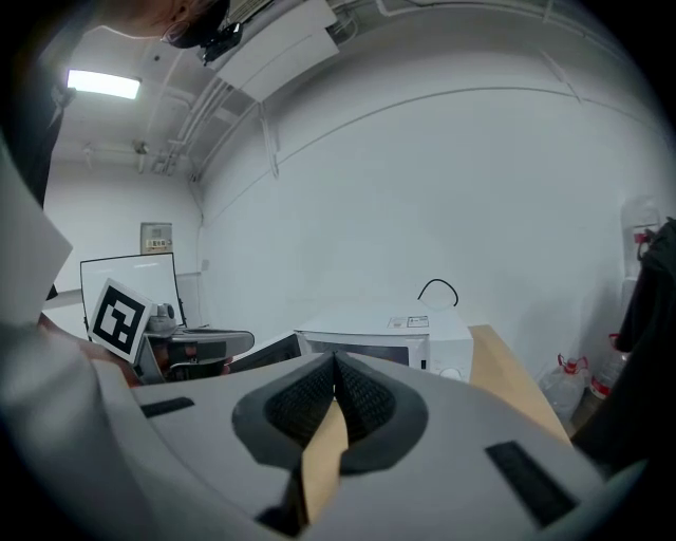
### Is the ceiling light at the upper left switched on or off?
Switched on

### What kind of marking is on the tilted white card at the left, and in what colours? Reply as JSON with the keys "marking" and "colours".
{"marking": "square blocky fiducial-style code", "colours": ["black", "white"]}

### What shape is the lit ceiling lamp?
A long rectangle

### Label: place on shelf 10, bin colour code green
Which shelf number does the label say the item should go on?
The label says it should go on shelf 10.

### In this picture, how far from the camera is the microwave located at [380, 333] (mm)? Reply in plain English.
Measured from the camera, the microwave located at [380, 333] is 318 millimeters away.

